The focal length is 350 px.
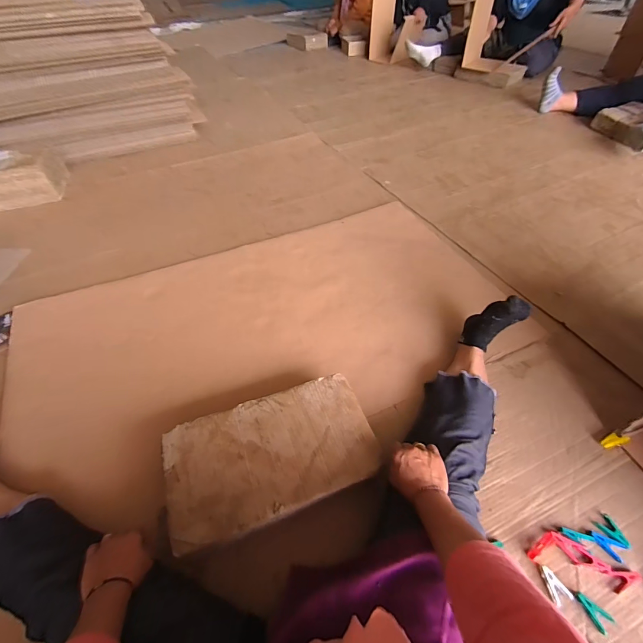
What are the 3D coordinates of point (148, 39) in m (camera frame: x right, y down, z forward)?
(-0.667, -1.085, 1.333)

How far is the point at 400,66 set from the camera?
7.017ft

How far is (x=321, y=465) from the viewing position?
610 mm

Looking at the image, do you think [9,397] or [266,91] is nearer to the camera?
[9,397]

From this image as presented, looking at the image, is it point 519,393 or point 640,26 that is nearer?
point 519,393

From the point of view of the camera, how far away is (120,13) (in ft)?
4.096

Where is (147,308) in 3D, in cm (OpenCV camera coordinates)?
(-46.4, -3.5, 92.5)

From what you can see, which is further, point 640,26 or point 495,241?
point 640,26

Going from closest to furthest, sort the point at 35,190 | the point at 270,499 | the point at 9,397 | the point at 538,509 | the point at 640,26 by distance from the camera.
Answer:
the point at 270,499 < the point at 538,509 < the point at 9,397 < the point at 35,190 < the point at 640,26

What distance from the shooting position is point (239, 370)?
849mm

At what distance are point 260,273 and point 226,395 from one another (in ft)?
1.269

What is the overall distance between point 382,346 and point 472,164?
1.023 meters

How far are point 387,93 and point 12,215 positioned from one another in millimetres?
1870

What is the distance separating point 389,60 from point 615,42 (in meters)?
1.158

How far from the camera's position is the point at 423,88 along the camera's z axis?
196.8 cm

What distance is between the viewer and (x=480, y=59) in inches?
72.64

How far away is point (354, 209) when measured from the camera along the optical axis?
1.297 metres

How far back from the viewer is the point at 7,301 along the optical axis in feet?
3.162

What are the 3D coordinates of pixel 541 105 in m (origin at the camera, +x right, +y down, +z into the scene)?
(1.035, -1.015, 1.629)

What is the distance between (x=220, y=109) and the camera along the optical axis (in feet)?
5.890

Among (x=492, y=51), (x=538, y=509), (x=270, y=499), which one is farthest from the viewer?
(x=492, y=51)

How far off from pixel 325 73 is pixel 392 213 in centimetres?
149.7

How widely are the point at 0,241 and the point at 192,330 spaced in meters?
0.898
